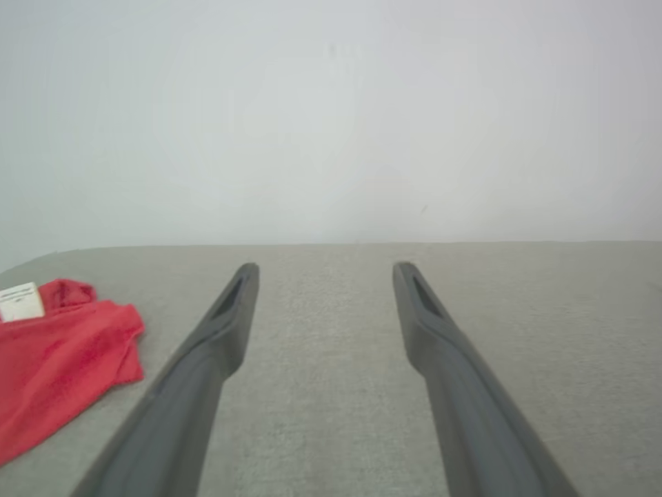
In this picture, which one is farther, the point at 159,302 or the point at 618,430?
the point at 159,302

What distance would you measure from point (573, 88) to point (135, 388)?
2.397 ft

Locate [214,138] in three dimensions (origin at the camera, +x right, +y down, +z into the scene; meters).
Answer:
(-0.185, -0.173, 0.526)

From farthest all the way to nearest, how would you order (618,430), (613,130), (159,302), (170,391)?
1. (613,130)
2. (159,302)
3. (618,430)
4. (170,391)

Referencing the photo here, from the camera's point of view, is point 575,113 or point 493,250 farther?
point 575,113

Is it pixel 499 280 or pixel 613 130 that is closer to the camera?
pixel 499 280

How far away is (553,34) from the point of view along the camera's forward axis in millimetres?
520

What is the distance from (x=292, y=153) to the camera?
1.809ft

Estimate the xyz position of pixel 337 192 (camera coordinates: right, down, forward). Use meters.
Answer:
(0.011, -0.098, 0.588)

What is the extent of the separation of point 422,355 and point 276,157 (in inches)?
20.20

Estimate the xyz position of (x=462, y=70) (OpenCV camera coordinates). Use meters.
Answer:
(0.203, -0.277, 0.528)

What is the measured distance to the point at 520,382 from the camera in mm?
241

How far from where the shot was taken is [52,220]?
0.541 meters

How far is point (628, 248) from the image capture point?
48.9 cm

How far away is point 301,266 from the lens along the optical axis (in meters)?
0.384

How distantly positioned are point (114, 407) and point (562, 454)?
286 mm

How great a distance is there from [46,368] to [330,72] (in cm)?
49.5

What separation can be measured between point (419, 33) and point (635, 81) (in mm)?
392

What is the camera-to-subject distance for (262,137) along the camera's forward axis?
0.535 m

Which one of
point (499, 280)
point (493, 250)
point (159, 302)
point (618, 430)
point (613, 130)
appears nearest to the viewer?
point (618, 430)

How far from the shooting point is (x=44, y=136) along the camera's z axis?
1.603 feet

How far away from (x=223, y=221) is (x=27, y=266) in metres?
0.280

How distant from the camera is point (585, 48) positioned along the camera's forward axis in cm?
53.3
